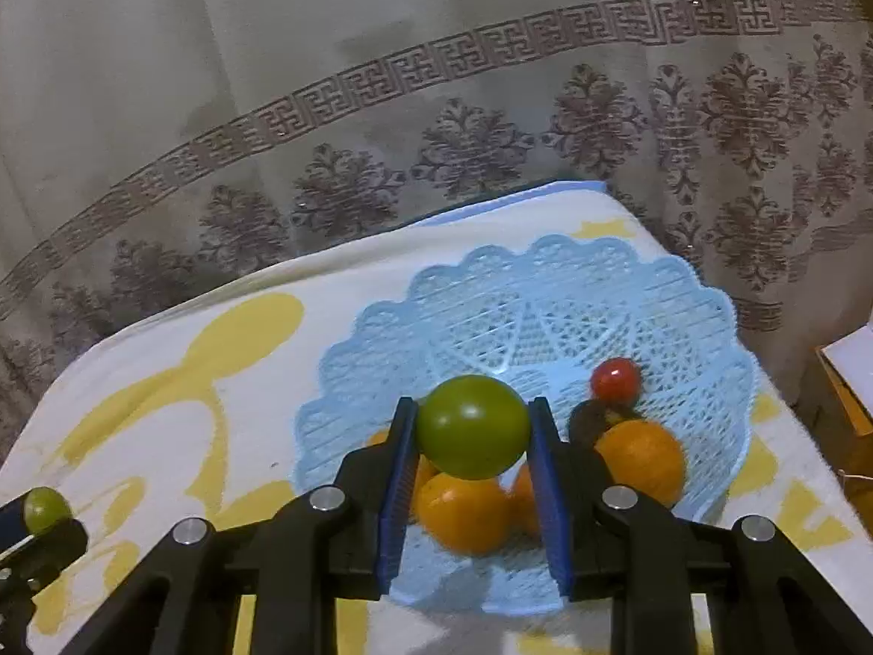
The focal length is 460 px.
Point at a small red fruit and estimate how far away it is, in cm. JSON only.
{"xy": [617, 379], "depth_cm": 21.7}
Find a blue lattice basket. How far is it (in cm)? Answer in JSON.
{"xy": [534, 318], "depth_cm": 28.3}
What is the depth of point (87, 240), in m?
0.495
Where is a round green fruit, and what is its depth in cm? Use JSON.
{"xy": [472, 423], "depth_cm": 10.8}
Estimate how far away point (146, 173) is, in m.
0.452
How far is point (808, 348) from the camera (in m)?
0.723
